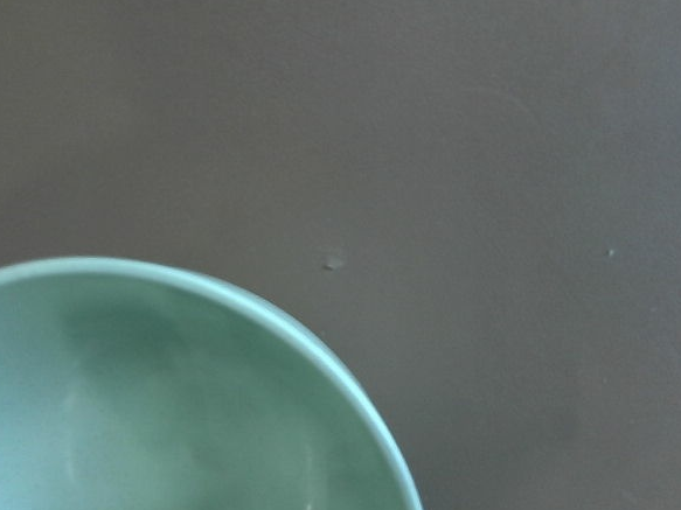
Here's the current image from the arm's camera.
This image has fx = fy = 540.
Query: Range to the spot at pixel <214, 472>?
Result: about 160 millimetres
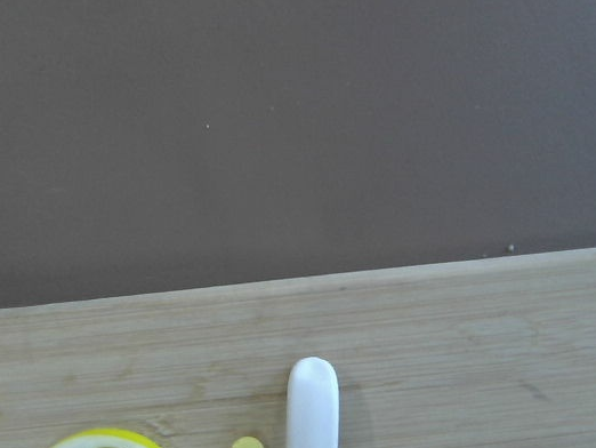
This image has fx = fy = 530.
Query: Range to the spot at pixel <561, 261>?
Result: about 188 millimetres
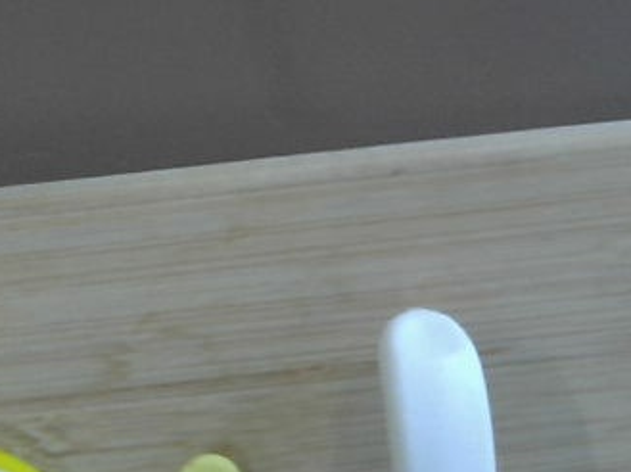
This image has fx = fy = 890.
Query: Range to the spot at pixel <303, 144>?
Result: about 177 millimetres
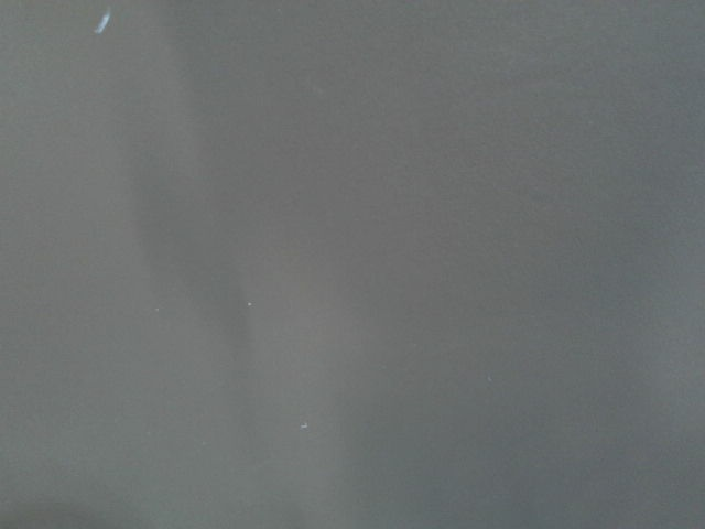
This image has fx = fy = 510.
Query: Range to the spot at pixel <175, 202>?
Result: about 210 millimetres
